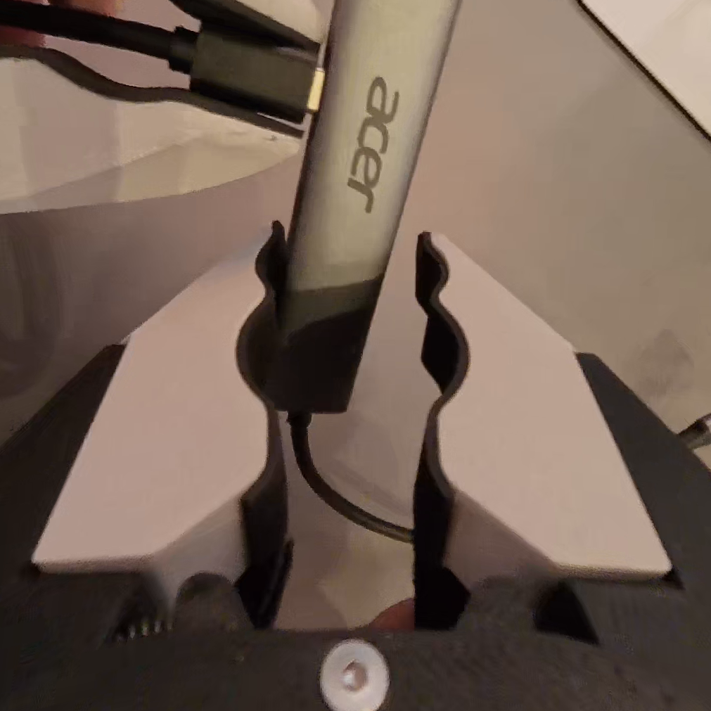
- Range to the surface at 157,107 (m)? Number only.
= 0.08
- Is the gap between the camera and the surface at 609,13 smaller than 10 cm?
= no
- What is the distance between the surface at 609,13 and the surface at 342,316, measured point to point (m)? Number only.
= 0.25
